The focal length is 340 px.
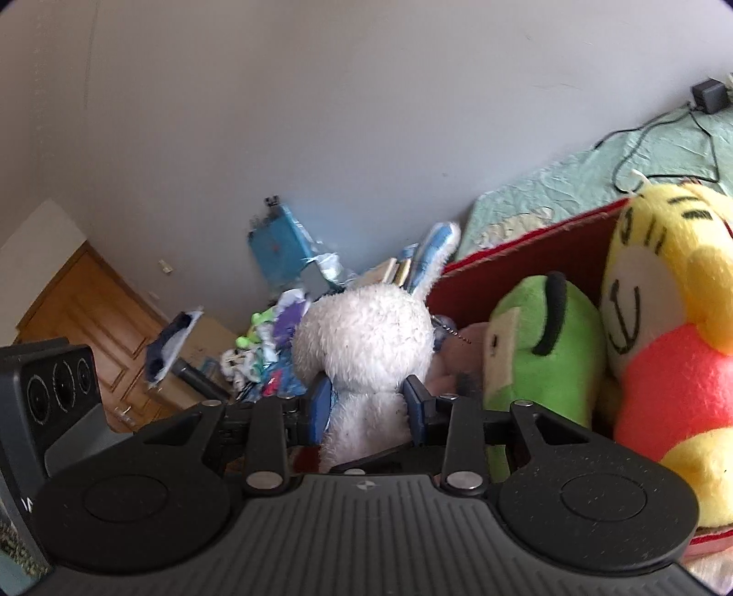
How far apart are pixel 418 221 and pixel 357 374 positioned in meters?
0.662

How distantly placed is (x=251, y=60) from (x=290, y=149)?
239 millimetres

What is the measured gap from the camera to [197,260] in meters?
1.303

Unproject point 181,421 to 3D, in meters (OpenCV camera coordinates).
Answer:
(-0.048, 0.032, 0.074)

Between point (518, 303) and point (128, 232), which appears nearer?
point (518, 303)

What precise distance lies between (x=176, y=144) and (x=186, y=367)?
0.679 meters

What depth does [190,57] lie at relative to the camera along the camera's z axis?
602mm

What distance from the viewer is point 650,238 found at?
0.356 ft

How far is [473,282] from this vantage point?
26.3 centimetres

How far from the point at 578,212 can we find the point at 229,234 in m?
1.015

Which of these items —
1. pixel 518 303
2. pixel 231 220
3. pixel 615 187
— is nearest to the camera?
pixel 518 303

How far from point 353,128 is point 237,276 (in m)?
0.809

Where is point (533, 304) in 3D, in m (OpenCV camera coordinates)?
(0.090, 0.004, 0.170)

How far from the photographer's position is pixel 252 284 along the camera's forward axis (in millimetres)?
1236

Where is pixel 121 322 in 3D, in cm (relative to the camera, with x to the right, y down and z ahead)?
(-181.5, 18.4, 203.3)

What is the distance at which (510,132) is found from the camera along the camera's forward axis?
1.693ft

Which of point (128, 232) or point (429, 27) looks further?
point (128, 232)

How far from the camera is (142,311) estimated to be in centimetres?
215.9

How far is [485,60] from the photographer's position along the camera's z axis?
17.32 inches

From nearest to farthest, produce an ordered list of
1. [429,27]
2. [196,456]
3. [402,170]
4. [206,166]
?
1. [196,456]
2. [429,27]
3. [402,170]
4. [206,166]

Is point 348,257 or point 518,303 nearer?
point 518,303

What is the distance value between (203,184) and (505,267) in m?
0.988

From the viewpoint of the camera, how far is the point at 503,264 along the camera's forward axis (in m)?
0.237
